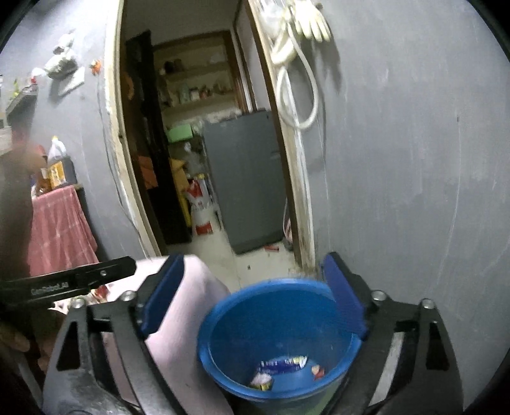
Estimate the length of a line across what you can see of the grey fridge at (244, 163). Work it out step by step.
Real size ≈ 81.6 cm
Opposite edges: (233, 117), (264, 245)
Size in the image = sqrt((264 - 233)^2 + (245 - 117)^2) = 132 px
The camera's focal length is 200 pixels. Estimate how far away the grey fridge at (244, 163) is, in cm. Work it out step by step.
Distance from the camera = focal length * real size / size in the image = 200 * 81.6 / 132 = 123.6 cm
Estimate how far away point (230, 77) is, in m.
1.76
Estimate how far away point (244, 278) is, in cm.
104.2
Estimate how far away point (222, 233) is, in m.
1.64
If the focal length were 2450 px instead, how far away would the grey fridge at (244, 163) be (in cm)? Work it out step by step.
Distance from the camera = focal length * real size / size in the image = 2450 * 81.6 / 132 = 1514.5 cm
